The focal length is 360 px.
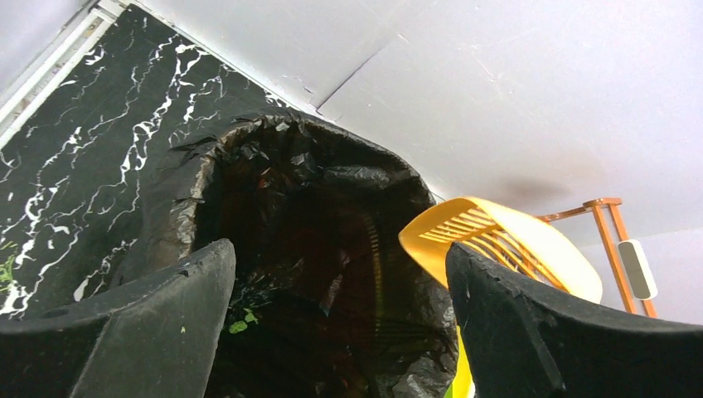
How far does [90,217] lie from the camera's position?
1.471ft

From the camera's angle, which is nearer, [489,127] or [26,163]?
[26,163]

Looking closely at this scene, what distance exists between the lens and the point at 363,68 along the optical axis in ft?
2.01

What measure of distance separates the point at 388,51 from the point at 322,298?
0.40 meters

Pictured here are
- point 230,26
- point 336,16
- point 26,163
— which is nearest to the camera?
point 26,163

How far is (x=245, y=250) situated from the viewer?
423 millimetres

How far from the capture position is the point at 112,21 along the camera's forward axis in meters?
0.54

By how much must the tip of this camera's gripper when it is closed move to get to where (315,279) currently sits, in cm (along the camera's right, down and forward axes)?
(-3.8, 8.8, 34.2)

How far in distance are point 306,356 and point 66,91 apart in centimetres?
46.8

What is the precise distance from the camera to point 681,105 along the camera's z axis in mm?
555

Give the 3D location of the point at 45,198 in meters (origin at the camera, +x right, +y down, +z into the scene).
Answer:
(-0.362, -0.005, 0.427)

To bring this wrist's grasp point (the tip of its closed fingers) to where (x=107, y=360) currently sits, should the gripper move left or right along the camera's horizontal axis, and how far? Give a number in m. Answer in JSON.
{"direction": "left", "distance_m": 0.044}

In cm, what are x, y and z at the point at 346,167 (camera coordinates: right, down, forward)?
(0.1, -3.6, 36.7)

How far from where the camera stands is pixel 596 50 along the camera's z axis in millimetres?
507

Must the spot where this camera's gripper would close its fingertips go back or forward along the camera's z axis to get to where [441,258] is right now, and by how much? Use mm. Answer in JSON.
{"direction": "forward", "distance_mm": 93}

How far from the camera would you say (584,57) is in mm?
520

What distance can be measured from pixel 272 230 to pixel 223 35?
1.307 ft

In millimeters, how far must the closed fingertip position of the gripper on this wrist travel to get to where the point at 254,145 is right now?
170

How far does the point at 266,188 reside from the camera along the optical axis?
37.0 centimetres

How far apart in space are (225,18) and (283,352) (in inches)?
20.45

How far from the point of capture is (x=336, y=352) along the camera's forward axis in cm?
40.4

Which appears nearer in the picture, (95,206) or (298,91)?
(95,206)

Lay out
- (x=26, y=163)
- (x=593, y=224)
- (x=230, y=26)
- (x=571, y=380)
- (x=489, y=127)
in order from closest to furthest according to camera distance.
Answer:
(x=571, y=380) < (x=26, y=163) < (x=230, y=26) < (x=489, y=127) < (x=593, y=224)

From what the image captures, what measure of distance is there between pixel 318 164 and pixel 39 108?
0.38m

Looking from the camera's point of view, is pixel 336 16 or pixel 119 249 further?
pixel 336 16

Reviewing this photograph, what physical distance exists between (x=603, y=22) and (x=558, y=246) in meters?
0.46

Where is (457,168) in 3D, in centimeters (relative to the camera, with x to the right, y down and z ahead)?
(24.6, -7.4, 78.6)
